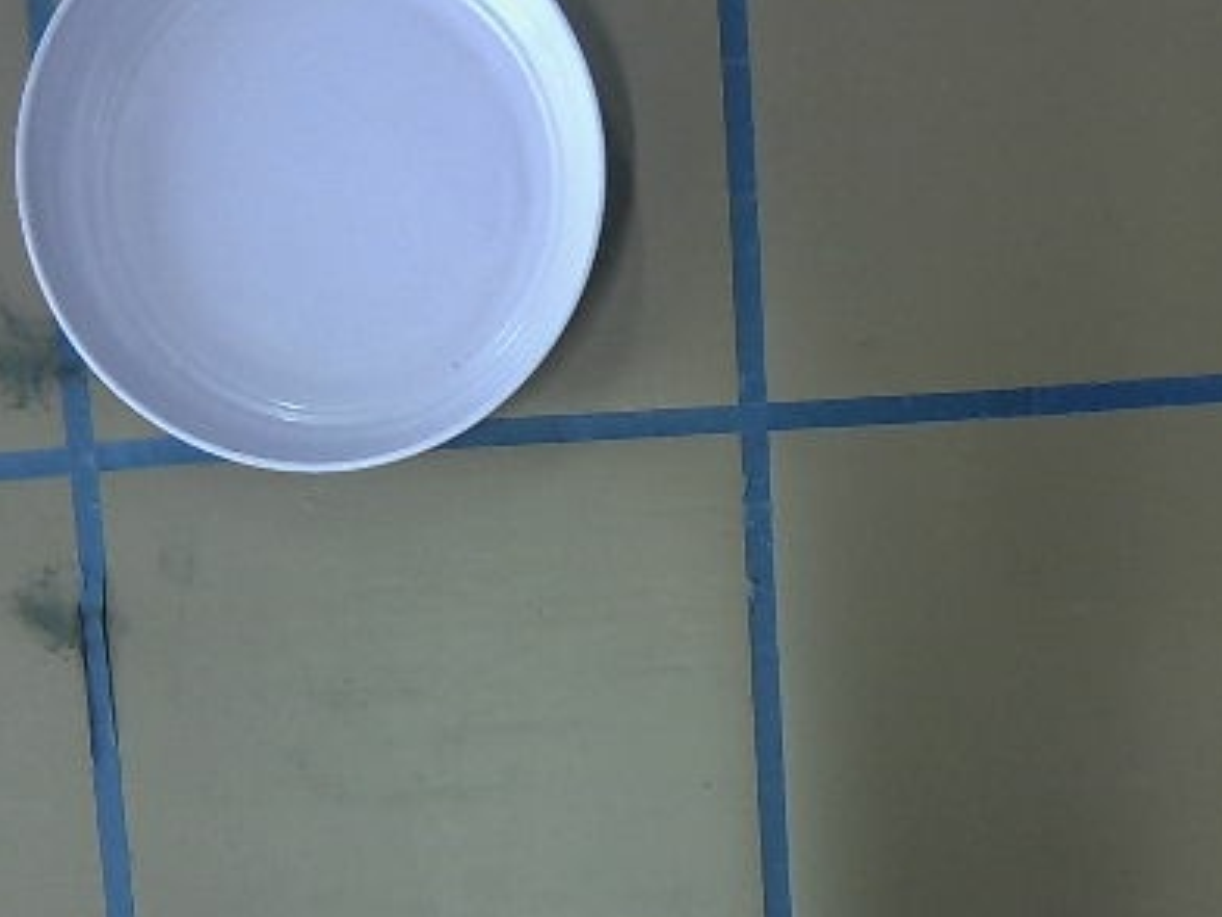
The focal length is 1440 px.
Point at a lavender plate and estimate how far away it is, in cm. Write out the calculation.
Location: (313, 160)
Endpoints: (14, 168), (606, 168)
Apparent size = 606 − 14 = 592 px
True size ≈ 20.0 cm
Depth = focal length × true size ÷ apparent size = 1440 × 20.0 ÷ 592 = 48.6 cm
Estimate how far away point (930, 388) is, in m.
0.505
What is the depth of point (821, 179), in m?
0.500
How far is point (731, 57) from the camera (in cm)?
49.8
